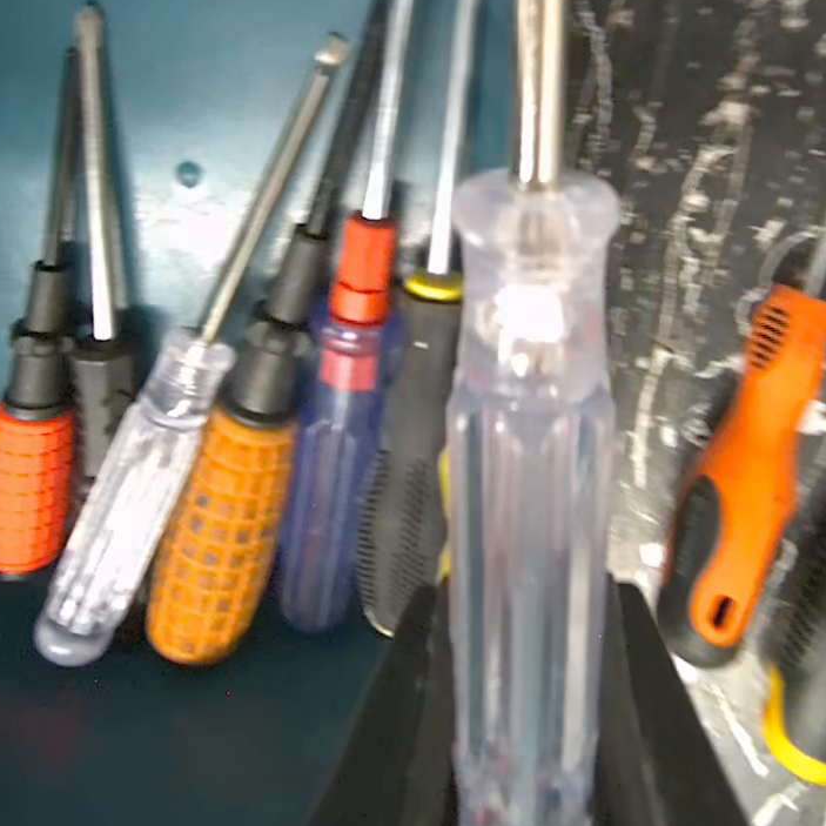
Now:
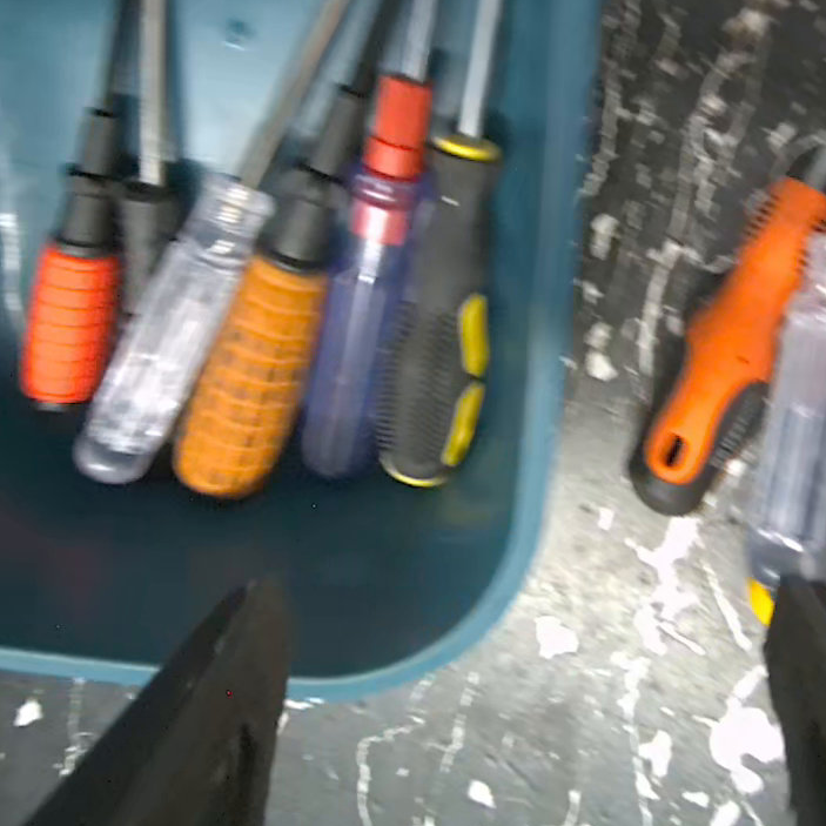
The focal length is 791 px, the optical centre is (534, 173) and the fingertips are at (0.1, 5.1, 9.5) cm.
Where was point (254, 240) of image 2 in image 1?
[214, 398]
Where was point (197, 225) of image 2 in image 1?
[155, 385]
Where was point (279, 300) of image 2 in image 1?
[245, 457]
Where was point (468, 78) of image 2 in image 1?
[433, 214]
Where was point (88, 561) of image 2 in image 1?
[62, 737]
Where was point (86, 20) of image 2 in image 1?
[29, 168]
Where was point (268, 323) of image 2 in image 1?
[235, 483]
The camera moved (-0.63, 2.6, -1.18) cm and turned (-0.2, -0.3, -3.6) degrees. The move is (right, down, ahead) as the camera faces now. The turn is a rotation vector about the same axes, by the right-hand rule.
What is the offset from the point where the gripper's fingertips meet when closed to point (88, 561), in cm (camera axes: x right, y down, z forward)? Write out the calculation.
Same point in image 1: (62, 737)
Lens distortion: small
Corrected for the turn = (62, 737) rotated by (0.2, 0.3, 3.6) degrees = (35, 701)
Shift in y = 701 - 561 = 140 px
Pixels from centre = 701 - 173 = 528 px
Depth = (focal length × move down - pixels from centre × move ahead) / shift = (791 × 2.6 - 528 × (-1.18)) / 140 = (2056.6 - (-623.04)) / 140 = 2679.64 / 140 = 19.1 cm
Right of the camera ≈ -10.8 cm
Down from the camera ≈ 8.7 cm
Offset = (right, down, depth) - fingertips = (-10.8, 8.7, 19.1) - (0.1, 5.1, 9.5) = (-10.9, 3.6, 9.6) cm
If I closed now, would that point be between the fingertips? no
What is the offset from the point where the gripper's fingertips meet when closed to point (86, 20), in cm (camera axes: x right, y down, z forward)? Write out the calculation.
Same point in image 1: (29, 168)
Lens distortion: small, but non-square pixels can throw off triangulation
Depth ≈ 19.7 cm
Right of the camera ≈ -11.2 cm
Down from the camera ≈ -3.6 cm
Offset = (right, down, depth) - fingertips = (-11.2, -3.6, 19.7) - (0.1, 5.1, 9.5) = (-11.3, -8.7, 10.2) cm
If I closed now, would that point be between the fingertips? no
